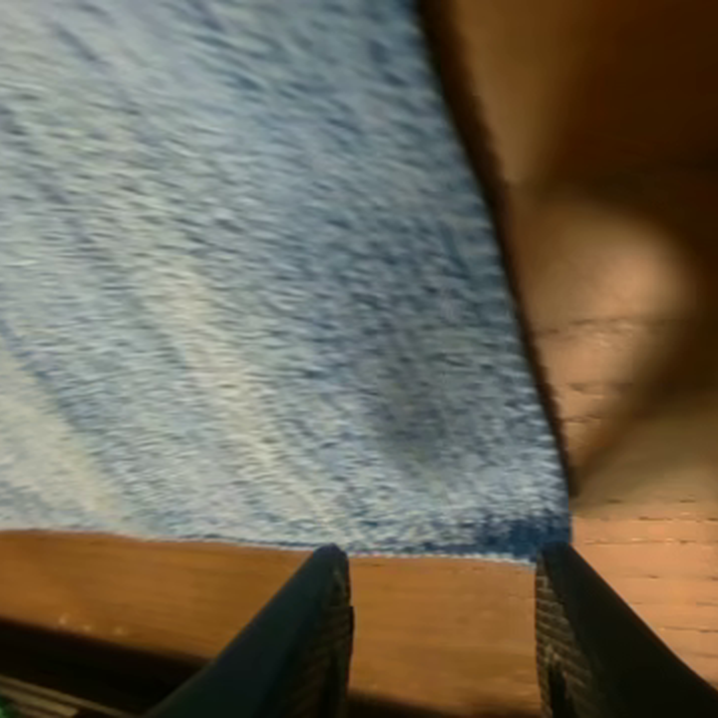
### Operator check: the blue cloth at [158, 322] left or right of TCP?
Left, that's it.

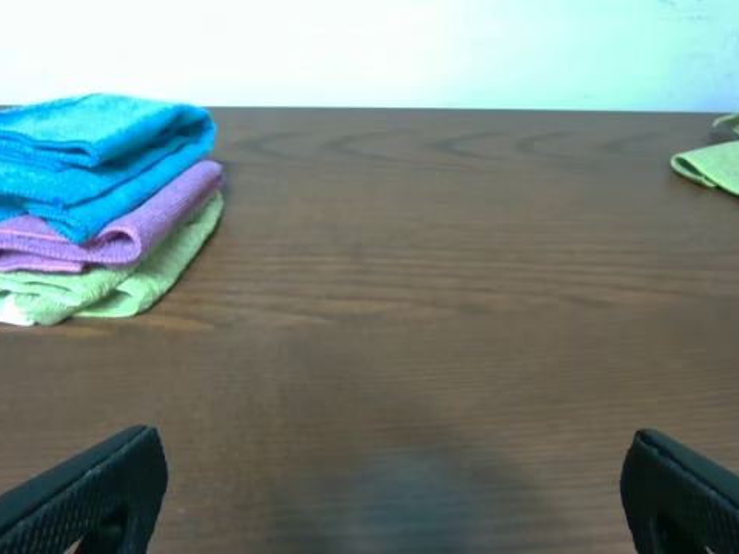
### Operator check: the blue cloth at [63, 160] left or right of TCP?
Left, that's it.

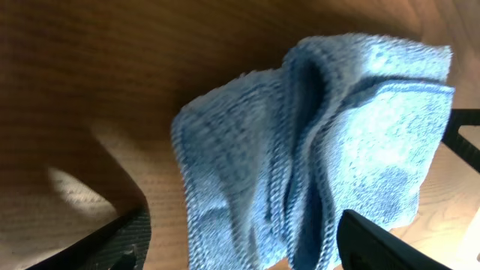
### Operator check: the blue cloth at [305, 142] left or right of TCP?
Right, that's it.

